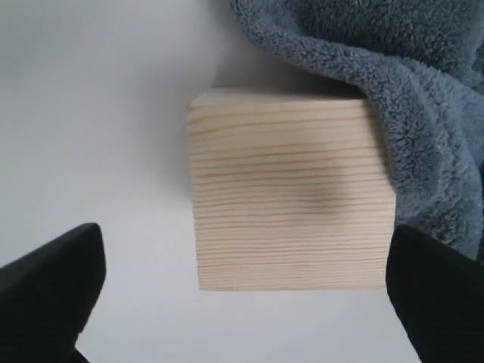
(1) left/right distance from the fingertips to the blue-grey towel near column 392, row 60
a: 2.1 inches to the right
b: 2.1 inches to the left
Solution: a
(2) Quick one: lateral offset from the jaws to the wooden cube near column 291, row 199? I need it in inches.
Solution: 0.7 inches to the right
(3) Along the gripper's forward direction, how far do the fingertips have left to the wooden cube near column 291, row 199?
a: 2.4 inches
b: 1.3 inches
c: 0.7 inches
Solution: b
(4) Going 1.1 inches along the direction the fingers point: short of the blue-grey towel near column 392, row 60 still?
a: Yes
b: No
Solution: a
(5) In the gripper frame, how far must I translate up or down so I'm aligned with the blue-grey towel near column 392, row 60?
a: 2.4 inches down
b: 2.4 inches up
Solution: b
